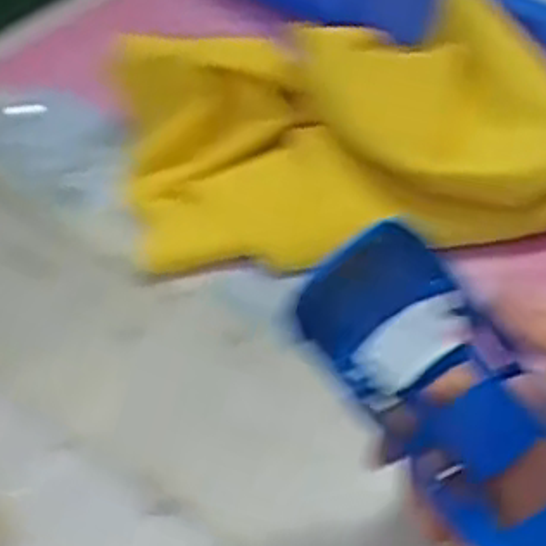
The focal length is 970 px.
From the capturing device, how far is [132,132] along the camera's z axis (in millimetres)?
538

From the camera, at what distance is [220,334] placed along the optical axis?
17.77 inches

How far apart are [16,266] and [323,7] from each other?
0.25 meters

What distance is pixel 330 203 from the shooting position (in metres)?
0.47

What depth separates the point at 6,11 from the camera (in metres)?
1.20

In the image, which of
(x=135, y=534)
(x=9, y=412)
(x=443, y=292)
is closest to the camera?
(x=443, y=292)

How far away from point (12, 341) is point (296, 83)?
0.19 m

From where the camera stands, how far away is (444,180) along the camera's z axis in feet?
1.50

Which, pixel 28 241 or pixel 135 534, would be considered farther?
pixel 28 241

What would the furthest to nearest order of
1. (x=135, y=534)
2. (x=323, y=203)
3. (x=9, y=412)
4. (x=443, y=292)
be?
(x=323, y=203) → (x=9, y=412) → (x=135, y=534) → (x=443, y=292)

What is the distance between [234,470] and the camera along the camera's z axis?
0.40 metres

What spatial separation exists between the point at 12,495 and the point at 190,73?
0.22 metres

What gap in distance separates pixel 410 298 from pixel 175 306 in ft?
0.56

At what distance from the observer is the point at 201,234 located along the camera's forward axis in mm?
482

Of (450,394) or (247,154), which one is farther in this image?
(247,154)

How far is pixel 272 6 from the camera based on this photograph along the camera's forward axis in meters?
0.64

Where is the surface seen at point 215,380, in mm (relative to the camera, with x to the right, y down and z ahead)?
(-26, 48, 437)

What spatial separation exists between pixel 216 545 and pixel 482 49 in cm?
26.6

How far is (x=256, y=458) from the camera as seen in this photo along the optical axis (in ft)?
1.33

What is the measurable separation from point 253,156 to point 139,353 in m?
0.13

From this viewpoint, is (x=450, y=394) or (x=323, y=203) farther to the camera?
(x=323, y=203)

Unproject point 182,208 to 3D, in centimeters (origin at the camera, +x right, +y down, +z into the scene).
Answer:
(-4.6, -3.3, 49.9)

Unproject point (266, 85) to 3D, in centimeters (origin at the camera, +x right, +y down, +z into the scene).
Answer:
(-0.3, -9.8, 51.1)
